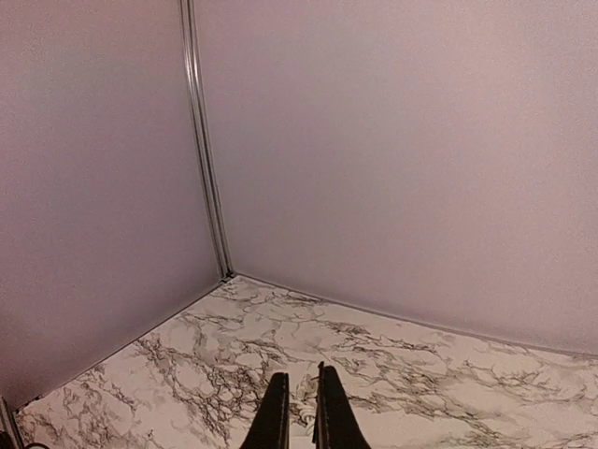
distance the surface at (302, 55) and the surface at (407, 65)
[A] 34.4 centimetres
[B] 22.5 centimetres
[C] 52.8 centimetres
B
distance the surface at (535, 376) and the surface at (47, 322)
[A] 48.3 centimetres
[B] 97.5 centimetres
B
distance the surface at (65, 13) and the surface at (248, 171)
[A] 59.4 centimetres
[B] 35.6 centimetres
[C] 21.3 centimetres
A
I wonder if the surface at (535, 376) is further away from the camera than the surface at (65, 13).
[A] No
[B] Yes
A
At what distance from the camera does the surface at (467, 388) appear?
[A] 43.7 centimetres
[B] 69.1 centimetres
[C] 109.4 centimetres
A
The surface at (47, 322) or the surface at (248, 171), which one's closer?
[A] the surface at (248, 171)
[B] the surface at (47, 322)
B
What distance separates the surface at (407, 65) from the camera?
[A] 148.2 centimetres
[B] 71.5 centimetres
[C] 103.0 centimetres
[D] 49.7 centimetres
D
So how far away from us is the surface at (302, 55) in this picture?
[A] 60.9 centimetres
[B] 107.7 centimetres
A
